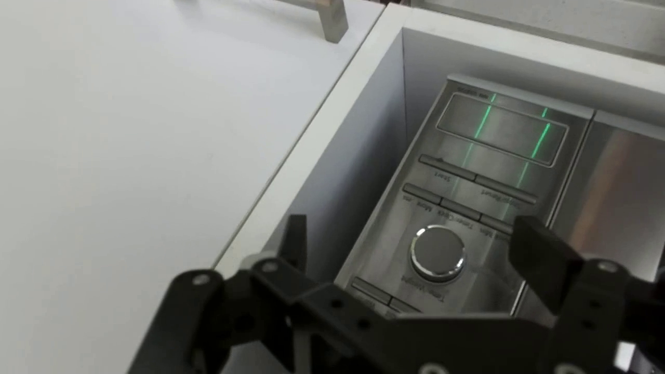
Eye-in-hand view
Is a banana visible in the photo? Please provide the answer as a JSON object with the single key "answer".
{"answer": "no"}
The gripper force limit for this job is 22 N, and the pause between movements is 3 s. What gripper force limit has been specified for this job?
22 N
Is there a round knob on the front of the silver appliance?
Yes, the silver appliance has a round knob.
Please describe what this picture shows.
A black gripper is positioned in front of a silver appliance with a round dial and several buttons, which sits inside a white recess beside a plain white panel.
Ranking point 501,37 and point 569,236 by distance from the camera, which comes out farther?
point 501,37
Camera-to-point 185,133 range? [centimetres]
26.2
